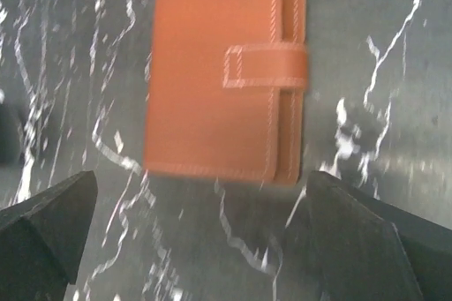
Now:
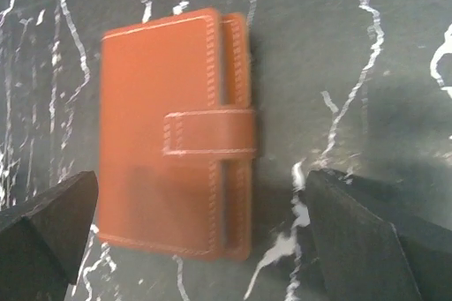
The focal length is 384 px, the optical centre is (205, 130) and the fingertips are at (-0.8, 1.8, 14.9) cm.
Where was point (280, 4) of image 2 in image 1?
out of view
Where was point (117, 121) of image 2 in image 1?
[171, 58]
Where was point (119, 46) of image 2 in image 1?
out of view
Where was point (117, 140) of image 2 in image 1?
[171, 76]
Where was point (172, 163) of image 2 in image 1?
[230, 93]
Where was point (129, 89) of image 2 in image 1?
[186, 28]
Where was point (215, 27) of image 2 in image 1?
out of view
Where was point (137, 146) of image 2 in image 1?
[192, 80]
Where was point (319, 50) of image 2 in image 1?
[365, 2]
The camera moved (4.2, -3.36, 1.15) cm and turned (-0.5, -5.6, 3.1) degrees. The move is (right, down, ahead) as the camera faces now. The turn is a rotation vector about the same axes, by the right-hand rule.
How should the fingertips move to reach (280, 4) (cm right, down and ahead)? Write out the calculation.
In image 1: out of view, so can't triangulate
Estimated depth ≈ 17.0 cm
Right of the camera = (x − centre x) × depth / focal length = (280 − 205) × 17.0 / 384 = 3.3 cm
Down from the camera = (y − centre y) × depth / focal length = (4 − 130) × 17.0 / 384 = -5.6 cm
From the fingertips = (right, down, depth) − fingertips = (3.3, -5.6, 17.0) − (-0.8, 1.8, 14.9) = (4.1, -7.4, 2.1) cm
Would closing now pinch that exact spot? no
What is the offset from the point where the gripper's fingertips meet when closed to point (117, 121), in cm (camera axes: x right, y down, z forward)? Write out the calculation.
In image 1: (171, 58)
Lens distortion: small
Corrected for the turn = (171, 58) rotated by (0.5, 5.6, -3.1) degrees = (205, 56)
Parallax in x = 205 − 117 = 88 px
Pixels from centre = 205 − 205 = 0 px
Depth = (focal length × move right − pixels from centre × move ahead) / parallax = (384 × 4.2 − 0 × 1.15) / 88 = (1612.8 − 0) / 88 = 1612.8 / 88 = 18.3 cm
Right of the camera = (x − centre x) × depth / focal length = (117 − 205) × 18.3 / 384 = -4.2 cm
Down from the camera = (y − centre y) × depth / focal length = (121 − 130) × 18.3 / 384 = -0.4 cm
From the fingertips = (right, down, depth) − fingertips = (-4.2, -0.4, 18.3) − (-0.8, 1.8, 14.9) = (-3.4, -2.2, 3.4) cm
Would closing now pinch that exact spot? no
